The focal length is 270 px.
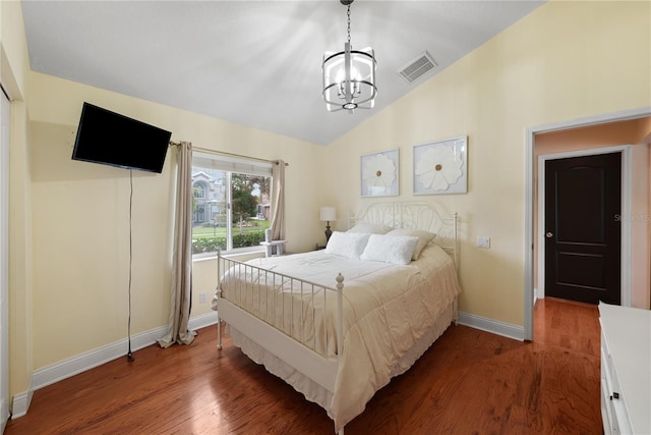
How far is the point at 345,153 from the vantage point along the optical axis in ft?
14.2

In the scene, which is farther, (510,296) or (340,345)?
(510,296)

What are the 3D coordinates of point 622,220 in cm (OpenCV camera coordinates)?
(363, 4, 331)

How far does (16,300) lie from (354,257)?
2710 mm

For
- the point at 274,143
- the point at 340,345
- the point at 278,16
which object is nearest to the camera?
the point at 340,345

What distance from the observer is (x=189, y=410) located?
6.14 ft

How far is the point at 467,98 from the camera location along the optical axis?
308cm

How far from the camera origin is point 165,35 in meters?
2.14

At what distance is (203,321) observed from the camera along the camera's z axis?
10.4ft

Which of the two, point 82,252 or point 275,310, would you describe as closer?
point 275,310

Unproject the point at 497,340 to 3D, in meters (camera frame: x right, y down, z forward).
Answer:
(1.77, 1.26, 2.77)

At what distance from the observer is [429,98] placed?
335cm

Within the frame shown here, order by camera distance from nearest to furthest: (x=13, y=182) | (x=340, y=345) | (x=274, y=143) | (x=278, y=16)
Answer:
(x=340, y=345), (x=13, y=182), (x=278, y=16), (x=274, y=143)

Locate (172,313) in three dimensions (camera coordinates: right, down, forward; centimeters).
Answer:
(-159, 100, 281)

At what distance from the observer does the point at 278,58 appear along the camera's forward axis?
2643mm

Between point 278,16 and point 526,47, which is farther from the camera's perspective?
point 526,47

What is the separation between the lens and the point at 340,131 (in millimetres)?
4234

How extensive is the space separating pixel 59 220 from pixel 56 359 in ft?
3.73

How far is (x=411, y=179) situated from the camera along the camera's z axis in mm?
3535

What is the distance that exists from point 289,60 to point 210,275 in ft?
8.38

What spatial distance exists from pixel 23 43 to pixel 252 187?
2.35m

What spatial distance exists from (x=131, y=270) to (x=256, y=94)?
88.7 inches

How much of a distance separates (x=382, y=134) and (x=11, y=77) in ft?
11.5
